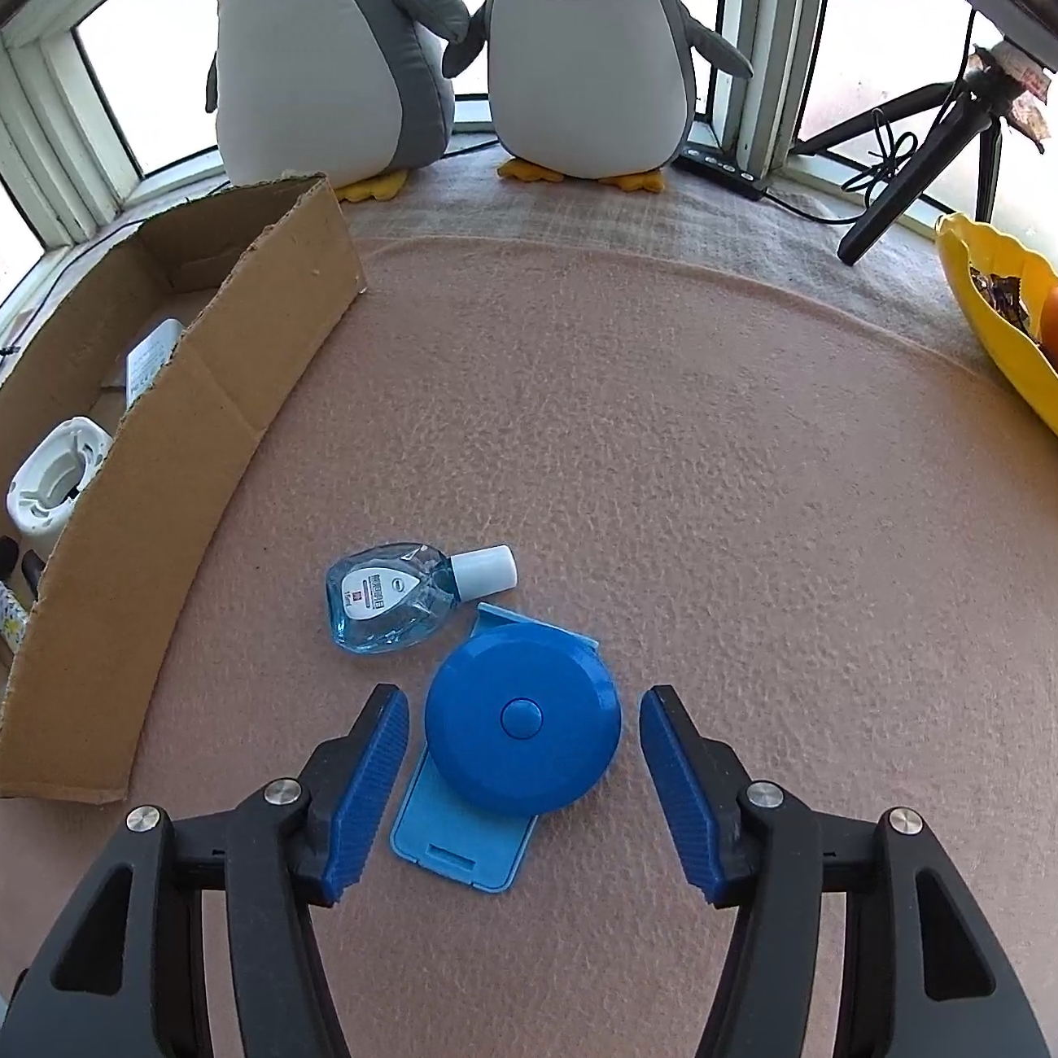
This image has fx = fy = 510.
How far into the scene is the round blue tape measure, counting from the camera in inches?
Roughly 4.8 inches from the viewpoint.

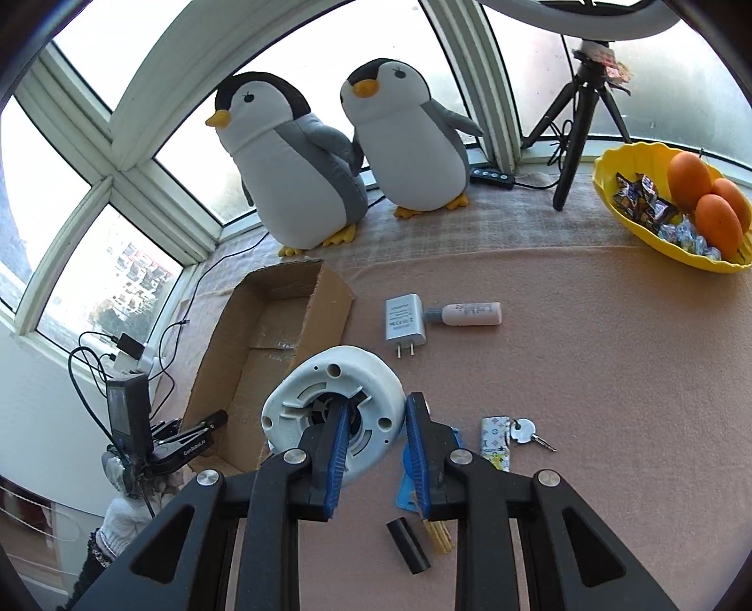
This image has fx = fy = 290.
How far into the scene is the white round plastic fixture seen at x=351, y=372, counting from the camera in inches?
Roughly 4.1 inches from the viewpoint.

